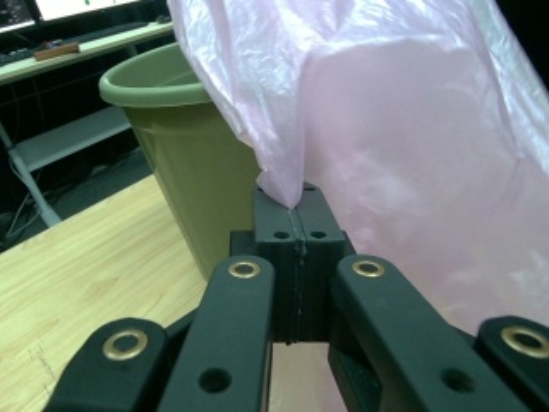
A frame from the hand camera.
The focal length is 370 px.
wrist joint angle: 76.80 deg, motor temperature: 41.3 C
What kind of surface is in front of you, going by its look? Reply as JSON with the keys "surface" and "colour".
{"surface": "wood-grain tabletop", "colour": "light tan"}
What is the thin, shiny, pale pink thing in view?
It is a thin plastic bag.
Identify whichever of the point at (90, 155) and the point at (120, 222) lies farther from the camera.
The point at (90, 155) is more distant.
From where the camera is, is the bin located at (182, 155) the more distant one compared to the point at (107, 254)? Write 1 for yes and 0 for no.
0
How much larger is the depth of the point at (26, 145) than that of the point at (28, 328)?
I'd say 1367 millimetres.
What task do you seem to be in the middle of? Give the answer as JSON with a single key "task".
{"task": "handling a plastic bag, perhaps to line a bin"}
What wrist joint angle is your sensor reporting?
The wrist joint angle is 76.80 degrees.
